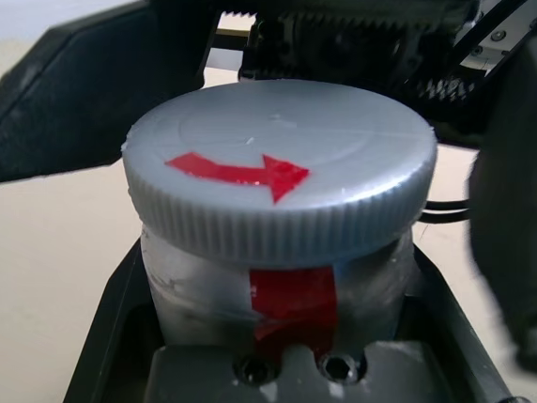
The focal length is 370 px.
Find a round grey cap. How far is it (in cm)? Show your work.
Location: (283, 173)
Edge pixels: (126, 173), (432, 173)
Span in pixels = 432 - 126 = 306 px
Physical span ≈ 5.4 cm
Distance = focal length * physical span / span in pixels = 370 * 5.4 / 306 = 6.5 cm
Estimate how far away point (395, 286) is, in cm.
7.3
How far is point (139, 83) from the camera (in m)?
0.09
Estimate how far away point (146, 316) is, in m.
0.08
